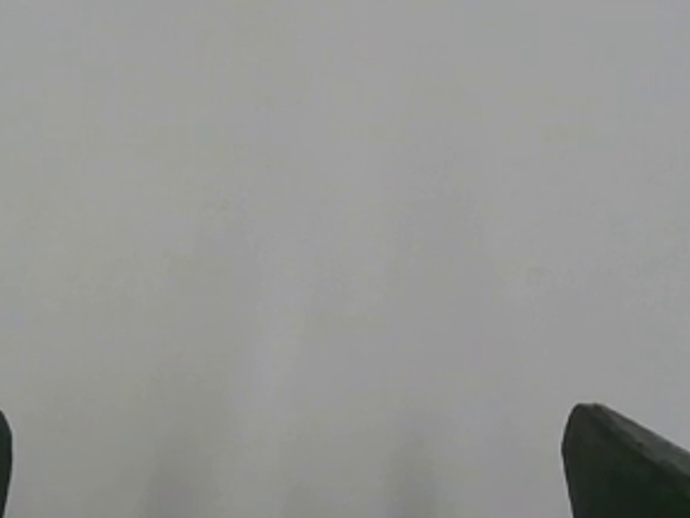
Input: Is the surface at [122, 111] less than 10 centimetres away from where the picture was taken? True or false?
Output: false
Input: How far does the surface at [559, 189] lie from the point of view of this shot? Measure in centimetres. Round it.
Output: 28 centimetres
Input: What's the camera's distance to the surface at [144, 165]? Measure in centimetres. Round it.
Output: 27 centimetres
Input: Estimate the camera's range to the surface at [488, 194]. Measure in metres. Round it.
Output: 0.28 metres
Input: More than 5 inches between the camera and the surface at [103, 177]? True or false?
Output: true
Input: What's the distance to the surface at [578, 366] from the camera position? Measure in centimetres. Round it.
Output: 25 centimetres
